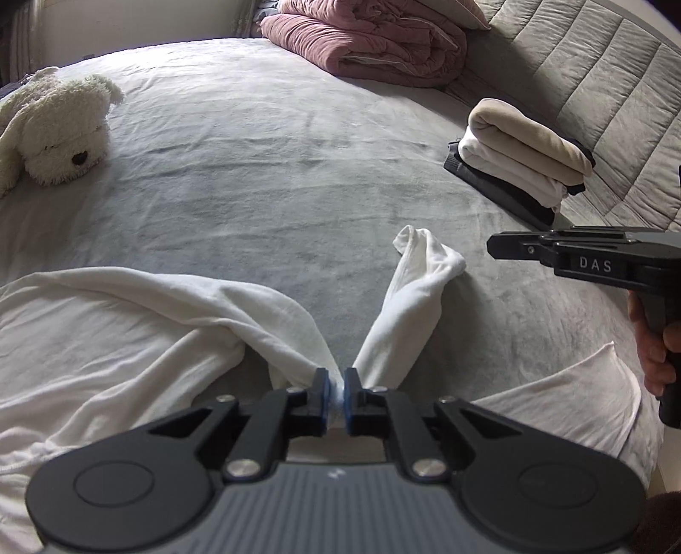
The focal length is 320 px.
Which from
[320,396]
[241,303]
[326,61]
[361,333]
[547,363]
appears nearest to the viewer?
[320,396]

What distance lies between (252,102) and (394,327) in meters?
0.476

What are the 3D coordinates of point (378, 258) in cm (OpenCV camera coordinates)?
(3.7, -3.6, 27.4)

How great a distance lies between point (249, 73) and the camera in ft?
1.907

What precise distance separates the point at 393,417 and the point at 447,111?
2.808 feet

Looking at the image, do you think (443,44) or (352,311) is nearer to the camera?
(352,311)

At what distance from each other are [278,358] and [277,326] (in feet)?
0.071

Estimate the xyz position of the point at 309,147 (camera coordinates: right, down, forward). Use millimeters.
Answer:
(-34, -198, 379)

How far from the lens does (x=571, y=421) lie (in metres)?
0.212

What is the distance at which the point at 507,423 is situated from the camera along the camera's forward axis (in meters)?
0.074

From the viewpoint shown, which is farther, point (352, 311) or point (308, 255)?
point (308, 255)

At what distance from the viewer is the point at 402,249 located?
285 mm

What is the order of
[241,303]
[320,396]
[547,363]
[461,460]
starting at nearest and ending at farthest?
[461,460] < [320,396] < [241,303] < [547,363]

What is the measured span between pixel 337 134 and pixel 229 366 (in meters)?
0.384

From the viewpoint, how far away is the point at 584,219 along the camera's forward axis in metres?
0.522

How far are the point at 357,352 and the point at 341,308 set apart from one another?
3.6cm

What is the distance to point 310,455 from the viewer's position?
16.3 centimetres

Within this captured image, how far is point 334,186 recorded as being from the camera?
1.091 feet

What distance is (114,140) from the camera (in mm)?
316

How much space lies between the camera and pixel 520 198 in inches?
16.10

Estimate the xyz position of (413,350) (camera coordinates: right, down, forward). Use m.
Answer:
(0.048, 0.031, 0.189)

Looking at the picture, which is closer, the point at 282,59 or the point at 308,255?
the point at 308,255

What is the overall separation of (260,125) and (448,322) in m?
0.368
